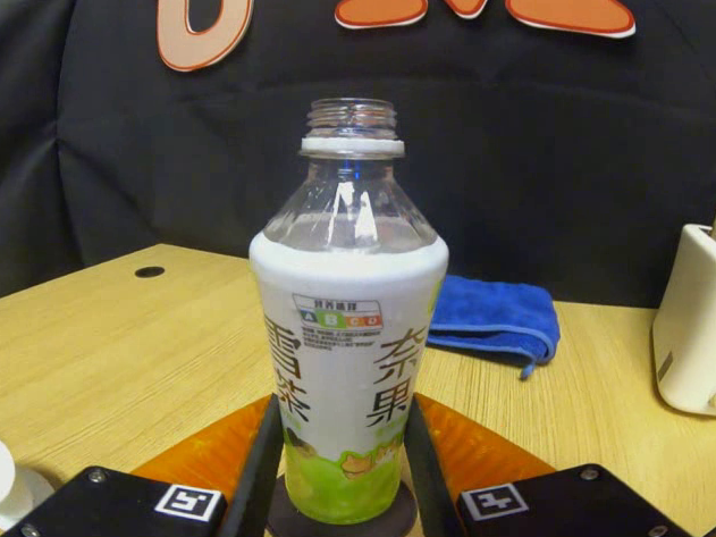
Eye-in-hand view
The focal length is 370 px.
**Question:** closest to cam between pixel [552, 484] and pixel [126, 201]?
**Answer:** Looks like pixel [552, 484].

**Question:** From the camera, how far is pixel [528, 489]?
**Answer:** About 6.9 centimetres from the camera.

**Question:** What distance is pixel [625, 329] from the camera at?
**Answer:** Looks like 34.3 centimetres.

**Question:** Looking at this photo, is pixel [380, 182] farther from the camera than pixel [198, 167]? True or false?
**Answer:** false

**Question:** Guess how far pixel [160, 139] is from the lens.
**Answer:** Roughly 52.7 centimetres from the viewpoint.

